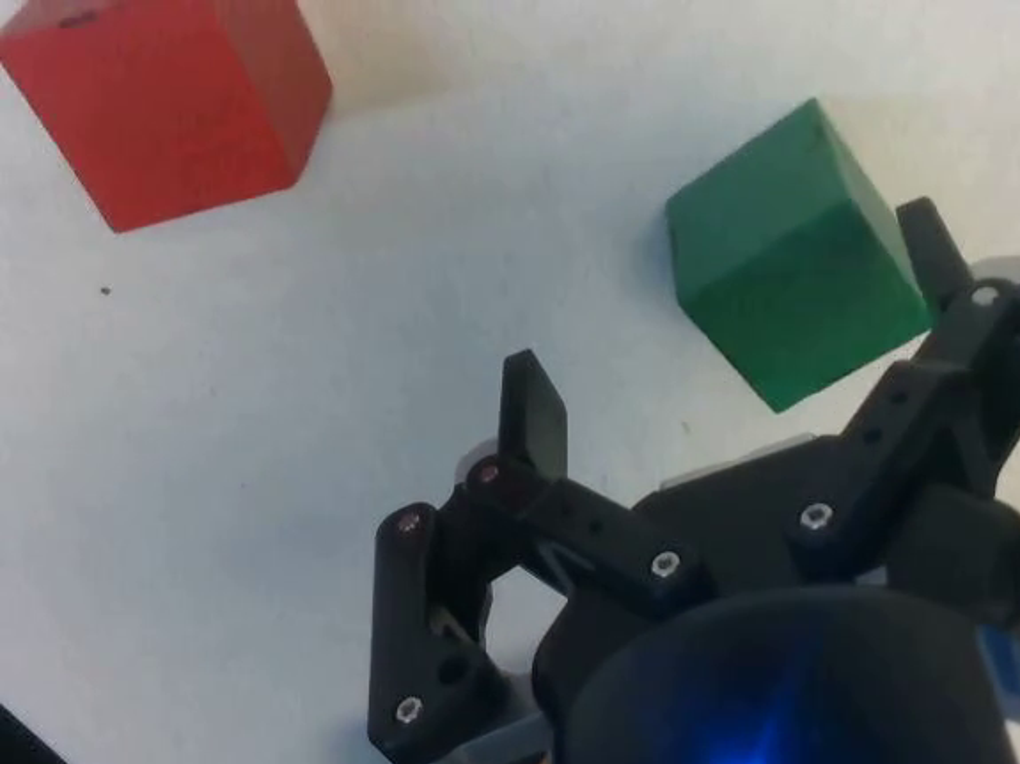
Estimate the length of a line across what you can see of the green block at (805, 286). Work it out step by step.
True size: about 6.7 cm
Edge pixels: (720, 161), (859, 365)
Size in the image = sqrt((859 - 720)^2 + (365 - 161)^2) = 247 px
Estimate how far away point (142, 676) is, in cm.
46.4
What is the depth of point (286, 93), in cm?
25.1
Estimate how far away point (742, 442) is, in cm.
37.2
